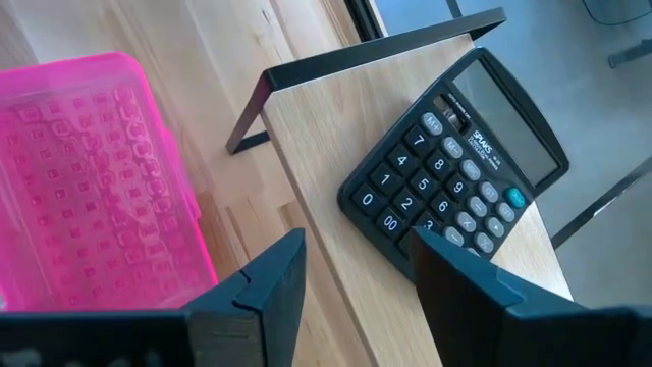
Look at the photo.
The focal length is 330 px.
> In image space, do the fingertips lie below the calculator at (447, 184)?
Yes.
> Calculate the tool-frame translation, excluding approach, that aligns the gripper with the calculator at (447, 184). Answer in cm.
Move the gripper 6.6 centimetres to the right and 2.1 centimetres down.
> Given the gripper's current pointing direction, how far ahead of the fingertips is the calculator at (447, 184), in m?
Looks like 0.110 metres.
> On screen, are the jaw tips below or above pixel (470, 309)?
The jaw tips appear above pixel (470, 309) in the image.
